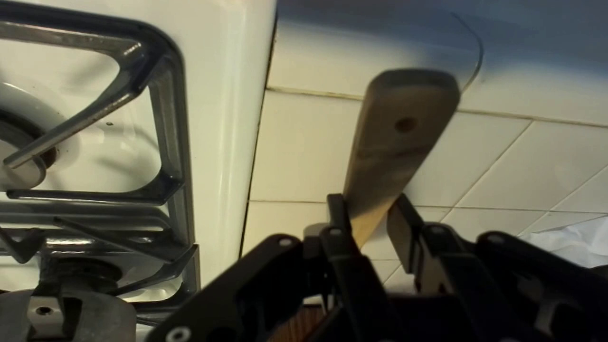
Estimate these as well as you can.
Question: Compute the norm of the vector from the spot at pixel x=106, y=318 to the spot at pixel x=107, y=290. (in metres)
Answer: approximately 0.055 metres

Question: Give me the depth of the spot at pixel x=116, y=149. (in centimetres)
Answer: approximately 28.2 centimetres

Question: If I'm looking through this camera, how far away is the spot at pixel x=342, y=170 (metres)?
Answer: approximately 0.282 metres

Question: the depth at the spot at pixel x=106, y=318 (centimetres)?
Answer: approximately 35.1 centimetres

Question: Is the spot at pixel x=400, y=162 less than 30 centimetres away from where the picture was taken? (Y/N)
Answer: Y

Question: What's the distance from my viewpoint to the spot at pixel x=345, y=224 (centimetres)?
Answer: approximately 13.3 centimetres

